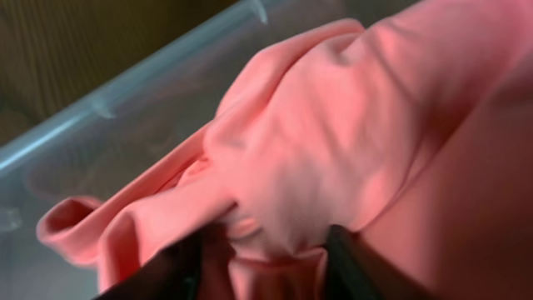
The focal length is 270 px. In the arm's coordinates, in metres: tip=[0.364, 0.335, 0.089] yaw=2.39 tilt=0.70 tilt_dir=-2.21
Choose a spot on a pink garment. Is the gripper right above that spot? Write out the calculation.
Pink garment: at (334, 142)
Spot straight below the gripper: (263, 248)
Gap right in the picture ~ 0.024 m
Gap up in the picture ~ 0.032 m
Picture right, in the arm's axes = (cos(yaw), sin(yaw)) = (cos(2.39), sin(2.39)) = (-0.731, 0.683)
Picture up, in the arm's axes = (-sin(yaw), cos(yaw)) = (-0.683, -0.731)
Move = gap right * picture right + gap up * picture up = 0.024 * (-0.731, 0.683) + 0.032 * (-0.683, -0.731) = (-0.039, -0.007) m
Target = tip + move = (0.364, 0.335) + (-0.039, -0.007) = (0.325, 0.328) m
Distance to move = sqrt((-0.039)**2 + (-0.007)**2) = 0.040 m
Lined up (within 0.02 m)? 0.040 >= 0.02, so no
